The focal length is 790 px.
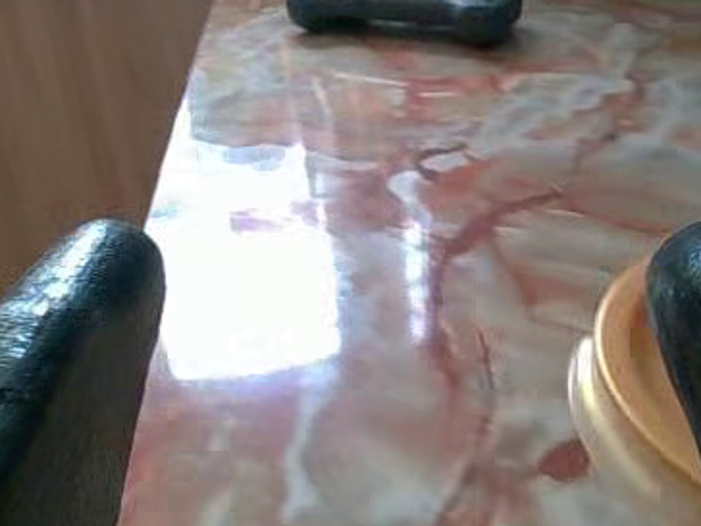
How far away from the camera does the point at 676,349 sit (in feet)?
0.32

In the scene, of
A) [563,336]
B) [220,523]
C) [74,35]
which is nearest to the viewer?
[220,523]

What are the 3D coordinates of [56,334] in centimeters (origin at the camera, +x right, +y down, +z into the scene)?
(-2.8, 0.7, 7.4)

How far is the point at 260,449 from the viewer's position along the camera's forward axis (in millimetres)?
260

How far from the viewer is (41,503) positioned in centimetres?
6.6

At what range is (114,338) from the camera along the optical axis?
0.272 feet

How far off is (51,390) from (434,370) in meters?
0.23

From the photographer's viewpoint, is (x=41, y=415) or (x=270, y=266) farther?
(x=270, y=266)

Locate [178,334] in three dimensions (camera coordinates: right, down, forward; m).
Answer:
(-0.070, 0.029, 0.318)

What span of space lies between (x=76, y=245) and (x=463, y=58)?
1.777 feet

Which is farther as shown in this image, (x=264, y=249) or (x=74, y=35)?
(x=74, y=35)

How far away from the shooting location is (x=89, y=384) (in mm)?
76

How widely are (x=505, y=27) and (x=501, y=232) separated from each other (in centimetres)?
29.3

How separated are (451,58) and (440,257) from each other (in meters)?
0.29

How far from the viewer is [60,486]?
0.07 meters

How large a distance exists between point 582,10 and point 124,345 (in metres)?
0.68

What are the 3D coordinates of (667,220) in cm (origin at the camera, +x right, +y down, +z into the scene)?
(15.3, -2.1, 37.0)

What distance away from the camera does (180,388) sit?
0.29 meters

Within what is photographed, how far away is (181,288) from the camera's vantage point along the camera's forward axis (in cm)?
34.8

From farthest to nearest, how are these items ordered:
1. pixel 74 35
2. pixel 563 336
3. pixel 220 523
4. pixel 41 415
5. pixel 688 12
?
pixel 74 35 > pixel 688 12 > pixel 563 336 > pixel 220 523 > pixel 41 415

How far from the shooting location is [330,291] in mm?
340

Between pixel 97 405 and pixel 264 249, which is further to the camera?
pixel 264 249

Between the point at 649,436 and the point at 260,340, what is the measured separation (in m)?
0.17
